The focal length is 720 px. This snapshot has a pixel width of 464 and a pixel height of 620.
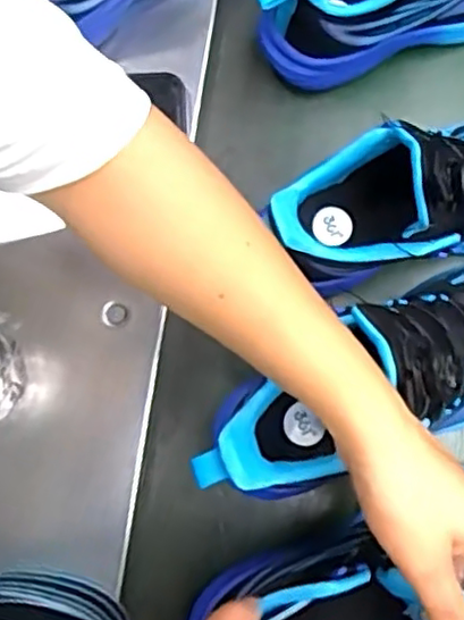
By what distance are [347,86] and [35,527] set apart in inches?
16.65

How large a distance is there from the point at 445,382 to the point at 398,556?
90 millimetres

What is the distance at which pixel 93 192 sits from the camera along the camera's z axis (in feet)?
0.973

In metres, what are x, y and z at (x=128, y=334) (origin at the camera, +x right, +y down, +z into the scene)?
(-0.091, 0.019, 0.660)

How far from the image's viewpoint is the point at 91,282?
0.661 metres

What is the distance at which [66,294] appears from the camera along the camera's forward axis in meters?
0.659

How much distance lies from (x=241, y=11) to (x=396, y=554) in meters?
0.410

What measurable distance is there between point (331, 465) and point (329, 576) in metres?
0.055

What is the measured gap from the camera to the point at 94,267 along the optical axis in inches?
26.03

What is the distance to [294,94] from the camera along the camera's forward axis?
0.543 metres

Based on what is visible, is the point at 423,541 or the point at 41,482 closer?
the point at 423,541

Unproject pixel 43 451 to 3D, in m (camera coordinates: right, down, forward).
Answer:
(-0.154, 0.112, 0.626)

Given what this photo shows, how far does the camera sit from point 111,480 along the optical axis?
0.628m

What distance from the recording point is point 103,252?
1.051 feet

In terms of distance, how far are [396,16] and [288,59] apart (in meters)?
0.082

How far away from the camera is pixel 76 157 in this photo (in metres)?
0.279

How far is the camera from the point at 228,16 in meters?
0.545

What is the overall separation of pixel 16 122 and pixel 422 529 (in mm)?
242

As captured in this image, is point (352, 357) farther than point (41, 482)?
No

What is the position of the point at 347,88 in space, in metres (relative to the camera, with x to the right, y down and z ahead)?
(0.090, -0.172, 0.533)
